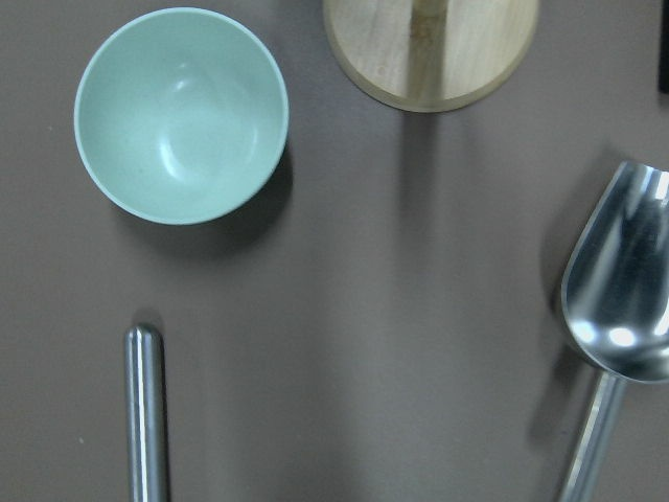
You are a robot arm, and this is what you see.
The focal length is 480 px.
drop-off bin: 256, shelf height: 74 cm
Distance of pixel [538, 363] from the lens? ~13.4 inches
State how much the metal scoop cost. I can't tell what the scoop cost from a photo.
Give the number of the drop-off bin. 256
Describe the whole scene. A few items are spread out on a plain grey-brown surface, seen from above. There is an empty pale green bowl at the upper left, a round wooden base with an upright post at the top, a shiny metal scoop on the right and a metal rod at the lower left. The middle of the surface is clear.
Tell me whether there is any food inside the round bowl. No, it's empty.
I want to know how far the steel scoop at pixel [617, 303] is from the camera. ~12.1 inches
